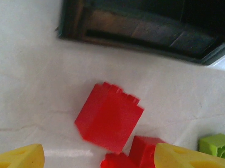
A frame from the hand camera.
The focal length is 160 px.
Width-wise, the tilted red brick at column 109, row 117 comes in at 4.3 centimeters.
